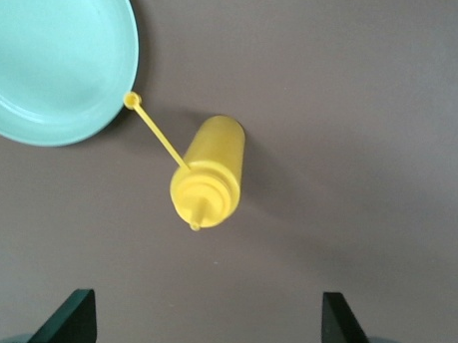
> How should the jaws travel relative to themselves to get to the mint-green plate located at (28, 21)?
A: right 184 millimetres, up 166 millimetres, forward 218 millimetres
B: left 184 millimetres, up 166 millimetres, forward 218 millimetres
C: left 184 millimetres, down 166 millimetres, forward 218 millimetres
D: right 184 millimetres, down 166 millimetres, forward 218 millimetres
B
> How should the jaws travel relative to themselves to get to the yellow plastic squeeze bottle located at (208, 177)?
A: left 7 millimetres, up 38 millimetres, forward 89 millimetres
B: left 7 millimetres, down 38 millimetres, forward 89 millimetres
A
